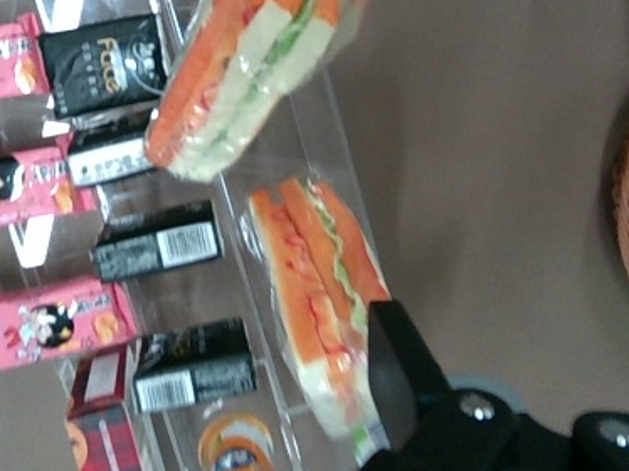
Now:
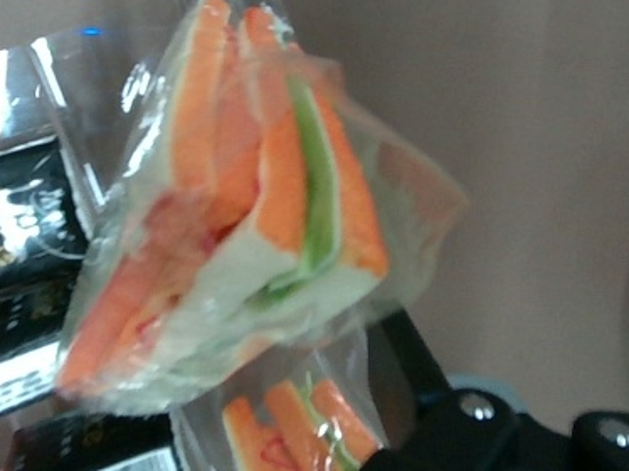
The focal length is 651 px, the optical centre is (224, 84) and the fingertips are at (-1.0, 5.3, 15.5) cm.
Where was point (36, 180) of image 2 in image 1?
[138, 36]
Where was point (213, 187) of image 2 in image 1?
out of view
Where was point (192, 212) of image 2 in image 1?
out of view
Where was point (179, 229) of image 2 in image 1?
[233, 9]
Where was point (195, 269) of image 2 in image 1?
[239, 35]
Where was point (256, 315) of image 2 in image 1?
[271, 68]
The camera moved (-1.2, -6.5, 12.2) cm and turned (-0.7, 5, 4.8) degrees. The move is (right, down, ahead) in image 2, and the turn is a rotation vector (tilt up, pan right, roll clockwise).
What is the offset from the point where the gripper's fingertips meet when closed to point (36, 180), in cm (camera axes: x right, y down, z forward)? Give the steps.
Same point in image 1: (138, 36)
Lens distortion: small
Corrected for the turn = (138, 36) rotated by (0.7, -5, -4.8) degrees = (75, 37)
Parallax in y = 37 − 180 = -143 px
Pixels from centre = 37 − 84 = -47 px
Depth = (focal length × move down − pixels from centre × move ahead) / parallax = (651 × (-6.5) − (-47) × 12.2) / (-143) = (-4231.5 − (-573.4)) / (-143) = -3658.1 / (-143) = 25.6 cm
Right of the camera = (x − centre x) × depth / focal length = (36 − 224) × 25.6 / 651 = -7.4 cm
Down from the camera = (y − centre y) × depth / focal length = (180 − 84) × 25.6 / 651 = 3.8 cm
Offset = (right, down, depth) − fingertips = (-7.4, 3.8, 25.6) − (-1.0, 5.3, 15.5) = (-6.4, -1.5, 10.1) cm
Is that point where the fingertips would close? no
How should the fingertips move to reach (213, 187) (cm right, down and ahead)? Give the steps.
Same point in image 1: out of view, so can't triangulate
Depth by eye ≈ 13.8 cm
Right of the camera = (x − centre x) × depth / focal length = (213 − 224) × 13.8 / 651 = -0.2 cm
Down from the camera = (y − centre y) × depth / focal length = (187 − 84) × 13.8 / 651 = 2.2 cm
Offset = (right, down, depth) − fingertips = (-0.2, 2.2, 13.8) − (-1.0, 5.3, 15.5) = (0.8, -3.1, -1.7) cm
Is that point where the fingertips would close? no
